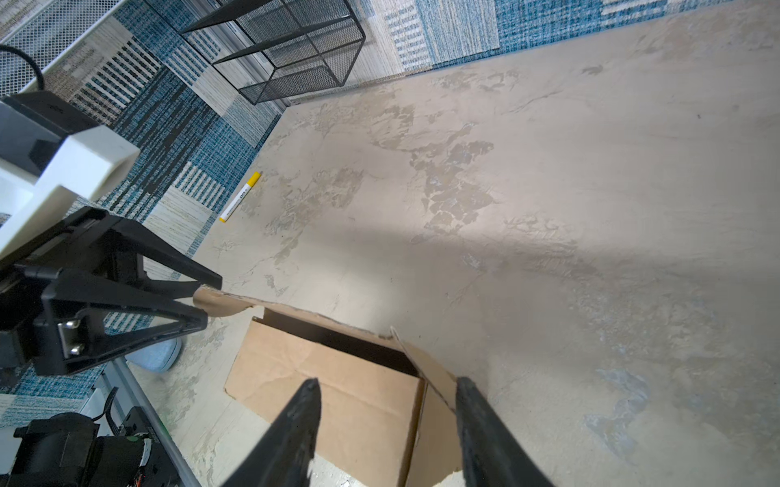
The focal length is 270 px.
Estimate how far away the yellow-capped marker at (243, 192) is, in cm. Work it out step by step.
True span ~ 14.4 cm
Edges: (220, 221), (259, 172)
Span in the image = sqrt((259 - 220)**2 + (221 - 172)**2) = 63 px
Depth = focal length * true span / span in the image = 270 * 14.4 / 63 = 61.7 cm
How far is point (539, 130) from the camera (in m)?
0.36
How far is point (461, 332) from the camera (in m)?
0.29
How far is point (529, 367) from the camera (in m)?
0.25
